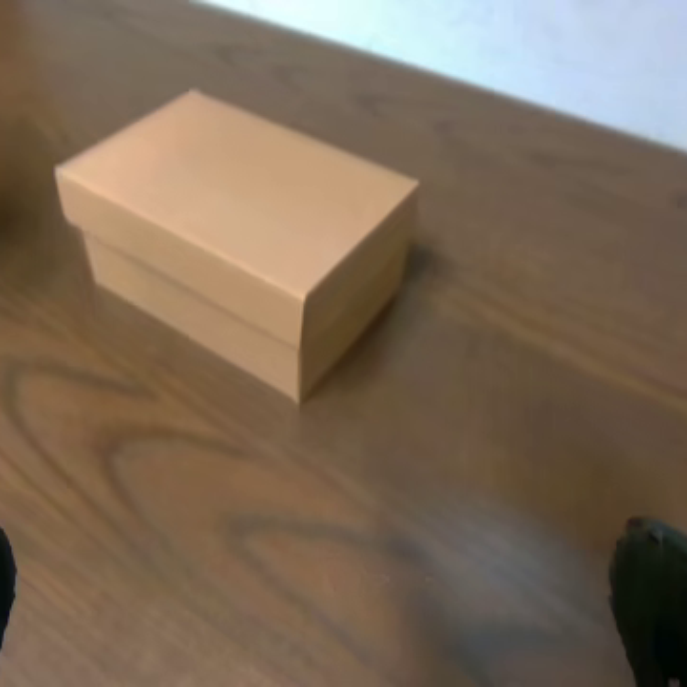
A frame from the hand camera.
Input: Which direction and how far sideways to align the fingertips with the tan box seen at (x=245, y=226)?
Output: 1.5 inches to the left
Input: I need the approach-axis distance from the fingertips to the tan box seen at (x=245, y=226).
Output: roughly 11.3 inches
